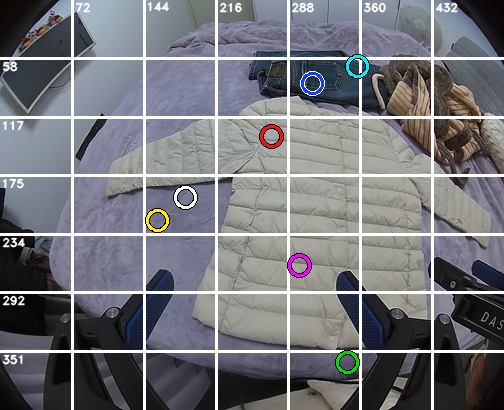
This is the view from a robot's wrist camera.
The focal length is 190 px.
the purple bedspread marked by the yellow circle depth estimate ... 38 centimeters.
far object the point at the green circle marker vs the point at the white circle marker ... The point at the white circle marker.
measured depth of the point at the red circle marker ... 41 centimeters.
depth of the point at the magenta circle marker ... 30 centimeters.
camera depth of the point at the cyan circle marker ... 43 centimeters.
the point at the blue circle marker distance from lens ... 46 centimeters.
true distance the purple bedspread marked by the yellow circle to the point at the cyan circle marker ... 74 centimeters.
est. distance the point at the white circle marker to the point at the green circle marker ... 45 centimeters.
